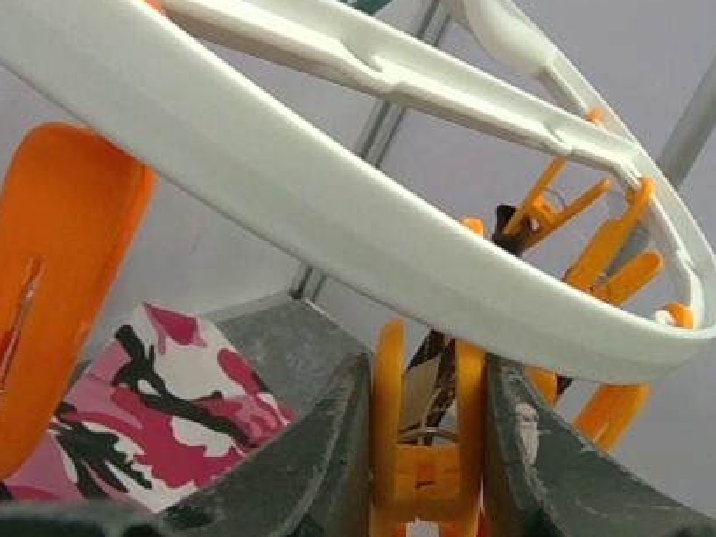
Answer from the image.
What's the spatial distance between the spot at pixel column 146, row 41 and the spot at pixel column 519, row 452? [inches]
Around 2.6 inches.

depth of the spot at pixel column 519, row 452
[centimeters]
Around 9.2 centimeters.

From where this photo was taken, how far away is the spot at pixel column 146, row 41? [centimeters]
Around 9.0 centimeters.

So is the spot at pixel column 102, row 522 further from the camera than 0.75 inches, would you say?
Yes.

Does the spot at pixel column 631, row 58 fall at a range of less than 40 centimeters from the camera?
No.

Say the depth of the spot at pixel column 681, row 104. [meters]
Around 0.704 meters.

